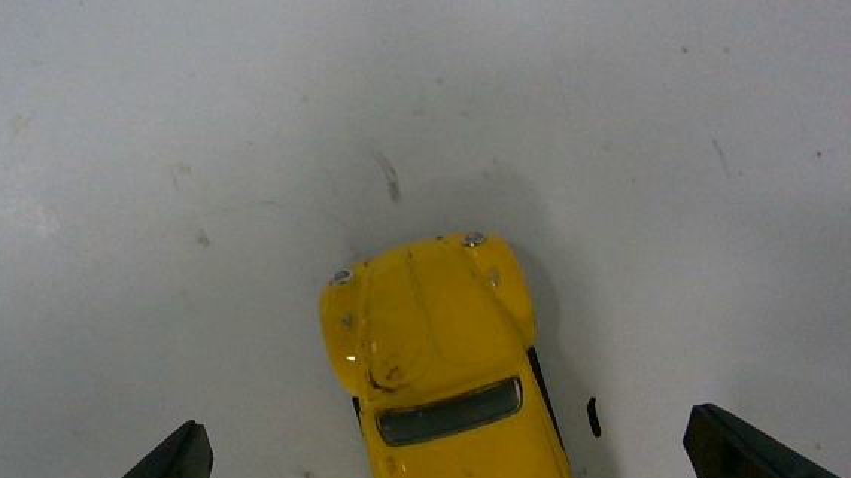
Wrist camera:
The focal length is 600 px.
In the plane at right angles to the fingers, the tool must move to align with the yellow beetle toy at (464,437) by 1 centimetre to the right and 1 centimetre down.
